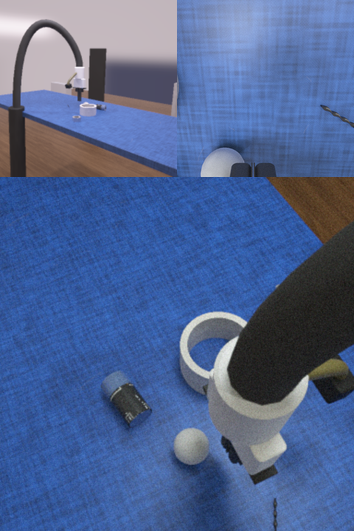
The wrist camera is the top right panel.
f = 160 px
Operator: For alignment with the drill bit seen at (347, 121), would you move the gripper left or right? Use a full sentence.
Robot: The drill bit seen at (347, 121) lies to the gripper's right.
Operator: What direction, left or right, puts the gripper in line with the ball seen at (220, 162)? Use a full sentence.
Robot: To bring the tool in line with the ball seen at (220, 162), nudge it left.
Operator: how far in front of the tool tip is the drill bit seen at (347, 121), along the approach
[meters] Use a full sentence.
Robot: Looking down the gripper's axis, the fingertips are behind the drill bit seen at (347, 121) by 0.039 meters.
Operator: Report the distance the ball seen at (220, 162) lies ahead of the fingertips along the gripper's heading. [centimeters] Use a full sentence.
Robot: The remaining forward travel before the fingers are even with the ball seen at (220, 162) is 1.8 centimeters.
